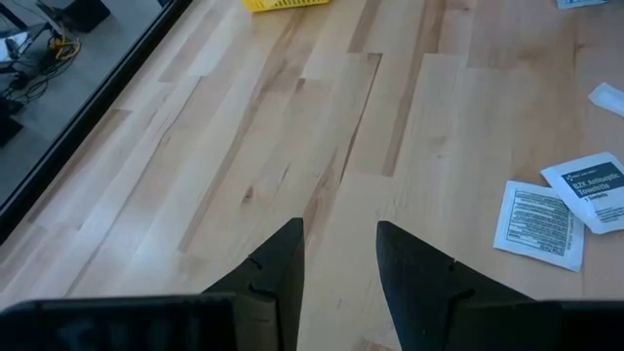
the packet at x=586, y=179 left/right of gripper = right
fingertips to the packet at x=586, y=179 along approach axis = 0.115 meters
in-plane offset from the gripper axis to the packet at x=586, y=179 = right by 0.185 meters; down by 0.022 meters
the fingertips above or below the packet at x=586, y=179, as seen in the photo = below
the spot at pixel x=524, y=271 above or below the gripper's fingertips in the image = below
